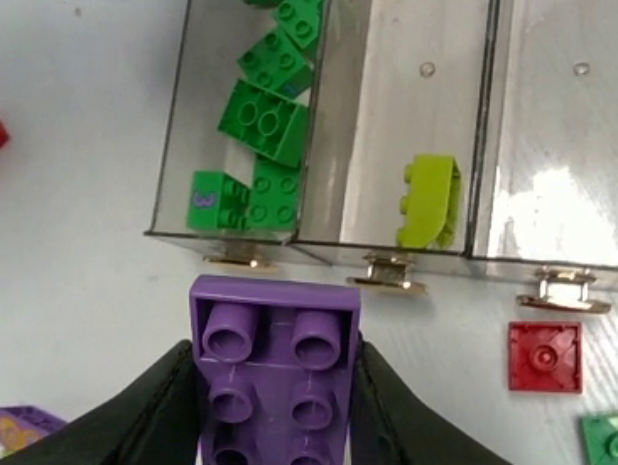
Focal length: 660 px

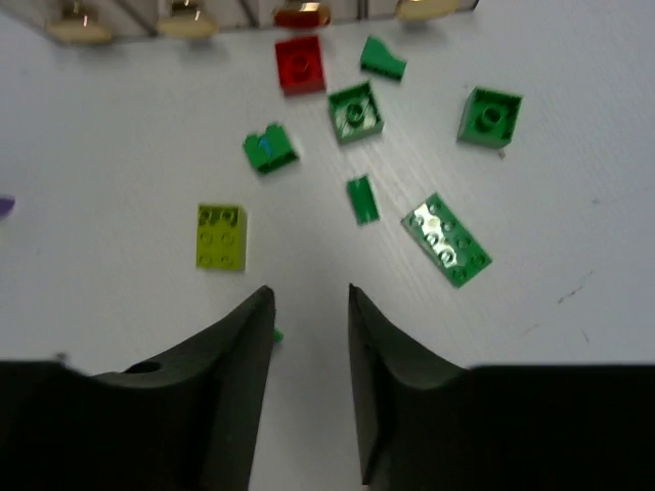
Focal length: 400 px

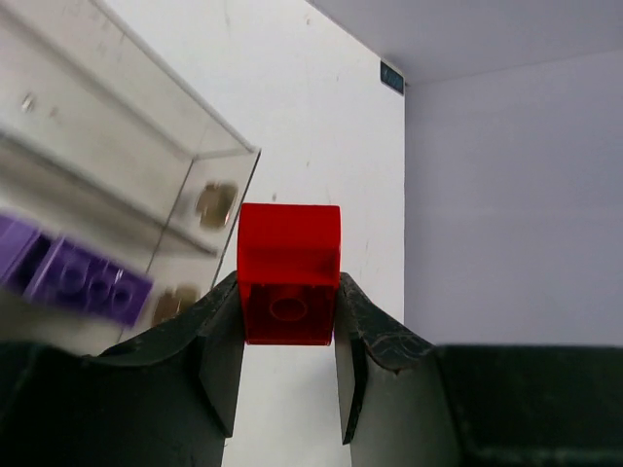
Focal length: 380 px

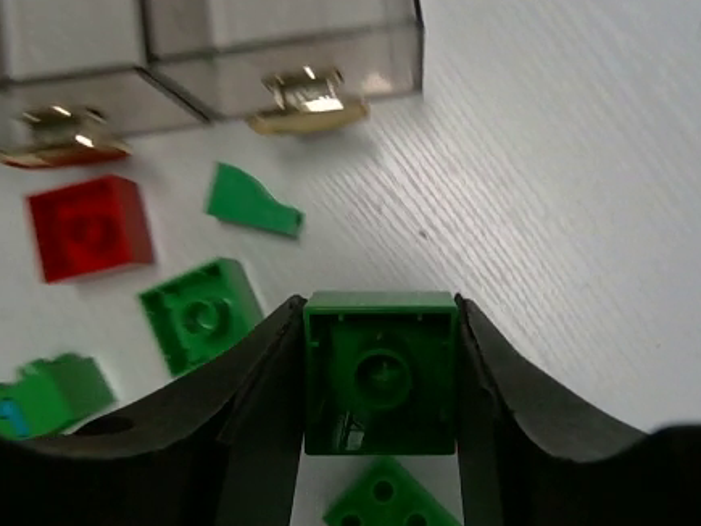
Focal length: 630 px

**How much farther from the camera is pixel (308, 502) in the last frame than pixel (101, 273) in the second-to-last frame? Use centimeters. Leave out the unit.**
3.7

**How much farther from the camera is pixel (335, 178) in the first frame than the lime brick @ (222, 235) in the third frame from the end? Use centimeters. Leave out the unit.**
6.9

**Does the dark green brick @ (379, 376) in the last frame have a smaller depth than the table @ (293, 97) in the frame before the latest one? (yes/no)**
yes

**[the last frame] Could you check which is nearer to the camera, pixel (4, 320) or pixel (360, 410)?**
pixel (360, 410)

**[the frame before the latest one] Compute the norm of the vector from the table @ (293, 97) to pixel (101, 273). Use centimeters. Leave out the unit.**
28.3

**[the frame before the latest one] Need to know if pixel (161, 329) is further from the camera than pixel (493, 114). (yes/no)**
no

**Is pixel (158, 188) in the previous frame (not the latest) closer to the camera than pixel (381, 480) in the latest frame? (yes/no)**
no

